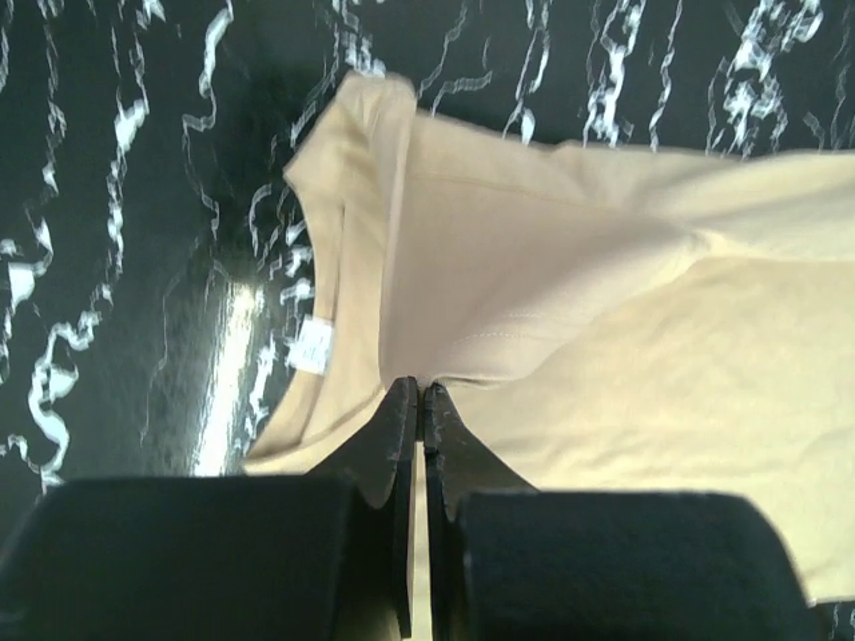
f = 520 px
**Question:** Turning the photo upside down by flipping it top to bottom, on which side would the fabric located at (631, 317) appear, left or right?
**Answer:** Right.

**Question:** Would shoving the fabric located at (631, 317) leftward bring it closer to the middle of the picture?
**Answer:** Yes.

